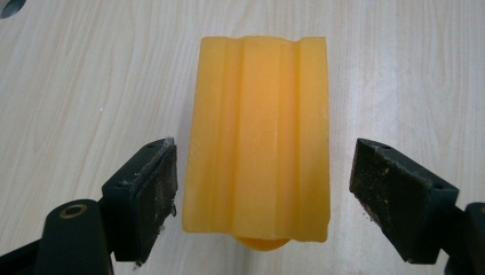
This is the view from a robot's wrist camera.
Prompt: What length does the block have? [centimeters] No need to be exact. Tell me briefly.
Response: The span of the block along its longest direction is 12 cm.

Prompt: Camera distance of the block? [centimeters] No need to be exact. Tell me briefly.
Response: The estimated depth of the block from the camera is 12 cm.

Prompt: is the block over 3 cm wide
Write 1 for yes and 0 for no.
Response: 1

